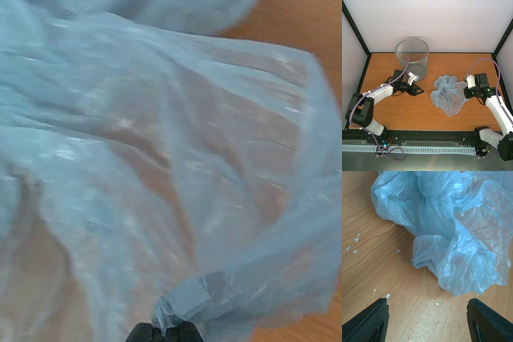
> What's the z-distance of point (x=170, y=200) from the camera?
about 0.228 m
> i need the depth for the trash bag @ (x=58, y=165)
about 0.234 m
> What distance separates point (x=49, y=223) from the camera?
about 0.234 m
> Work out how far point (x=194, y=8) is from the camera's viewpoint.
about 0.262 m
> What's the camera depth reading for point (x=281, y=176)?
about 0.232 m
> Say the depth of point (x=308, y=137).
about 0.234 m
